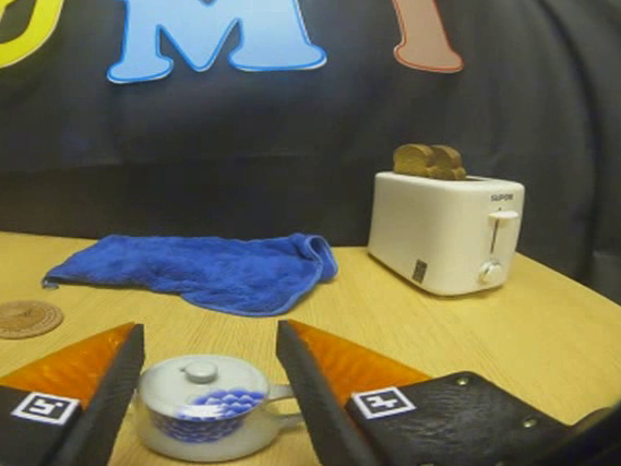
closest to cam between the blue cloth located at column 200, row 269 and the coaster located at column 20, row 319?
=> The coaster
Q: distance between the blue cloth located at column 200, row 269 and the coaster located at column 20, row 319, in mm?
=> About 267 mm
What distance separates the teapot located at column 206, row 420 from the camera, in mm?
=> About 127 mm
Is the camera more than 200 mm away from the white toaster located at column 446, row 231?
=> Yes
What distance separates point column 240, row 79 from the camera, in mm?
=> About 537 mm
